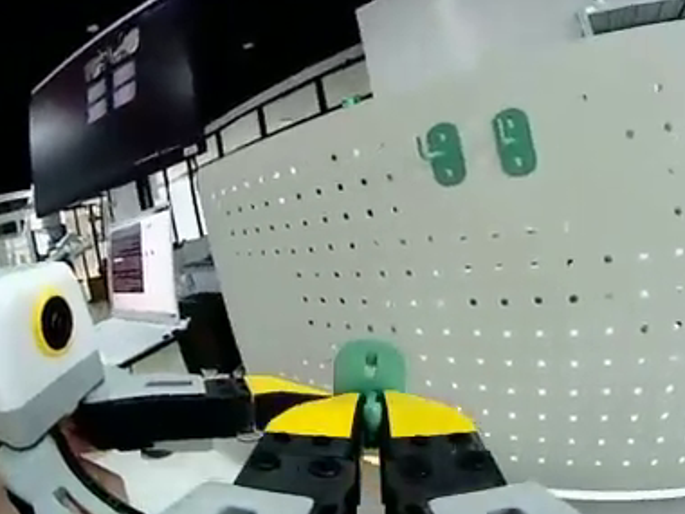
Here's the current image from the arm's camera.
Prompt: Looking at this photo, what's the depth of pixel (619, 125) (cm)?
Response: roughly 17.7 cm

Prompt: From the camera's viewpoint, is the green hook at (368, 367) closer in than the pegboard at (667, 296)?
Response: yes

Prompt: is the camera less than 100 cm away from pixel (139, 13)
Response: yes

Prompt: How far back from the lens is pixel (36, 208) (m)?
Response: roughly 0.759 m

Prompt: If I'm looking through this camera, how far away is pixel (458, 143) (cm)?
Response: roughly 24.8 cm

